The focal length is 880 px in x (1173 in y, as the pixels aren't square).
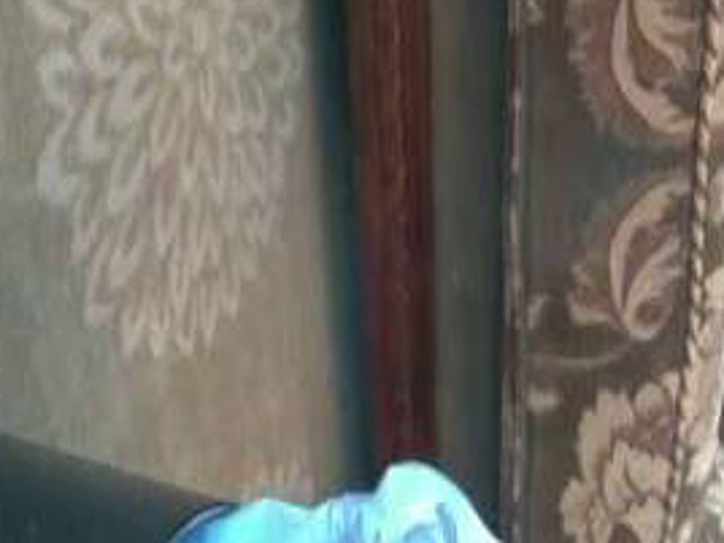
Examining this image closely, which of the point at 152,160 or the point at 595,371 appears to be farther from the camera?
the point at 595,371

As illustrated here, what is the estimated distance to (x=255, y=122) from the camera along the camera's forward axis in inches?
34.37

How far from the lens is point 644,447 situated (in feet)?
2.96

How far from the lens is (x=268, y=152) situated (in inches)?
35.64

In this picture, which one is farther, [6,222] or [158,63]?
[158,63]

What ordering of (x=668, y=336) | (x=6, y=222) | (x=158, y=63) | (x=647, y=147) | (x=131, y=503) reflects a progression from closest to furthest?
(x=131, y=503), (x=6, y=222), (x=158, y=63), (x=647, y=147), (x=668, y=336)

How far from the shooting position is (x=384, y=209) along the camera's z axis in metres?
0.94

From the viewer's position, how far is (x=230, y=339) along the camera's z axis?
0.88m

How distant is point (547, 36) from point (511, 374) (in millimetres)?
273

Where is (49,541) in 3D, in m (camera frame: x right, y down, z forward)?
(-0.108, 0.070, 0.295)

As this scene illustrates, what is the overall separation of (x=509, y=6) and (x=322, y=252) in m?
0.38

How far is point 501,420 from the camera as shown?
948 millimetres

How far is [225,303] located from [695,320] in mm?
449

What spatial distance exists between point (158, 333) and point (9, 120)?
0.755 ft

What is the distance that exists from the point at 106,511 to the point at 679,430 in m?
0.72

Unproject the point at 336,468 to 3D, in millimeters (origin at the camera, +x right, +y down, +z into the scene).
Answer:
(-37, 201, 1187)

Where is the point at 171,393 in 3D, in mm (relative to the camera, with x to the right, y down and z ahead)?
(-173, 82, 783)

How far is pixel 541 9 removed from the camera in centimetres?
74.2

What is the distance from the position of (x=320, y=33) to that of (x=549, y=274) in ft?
1.09

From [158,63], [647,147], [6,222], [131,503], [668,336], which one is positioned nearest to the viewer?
[131,503]

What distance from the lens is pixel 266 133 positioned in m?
0.89

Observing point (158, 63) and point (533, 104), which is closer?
point (158, 63)

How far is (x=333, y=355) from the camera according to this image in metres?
1.13
